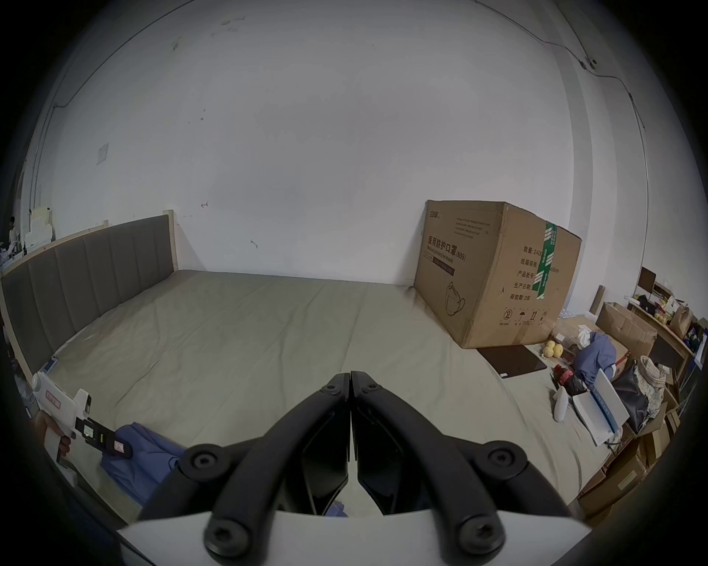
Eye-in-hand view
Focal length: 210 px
point (282, 118) depth (from camera) - 823 millimeters
point (172, 327) camera range - 523 millimeters
front-most of point (272, 322), point (315, 355) - point (315, 355)
farther from camera (point (296, 440) vs point (176, 358)) - point (176, 358)
measured depth of point (389, 374) - 505 millimeters
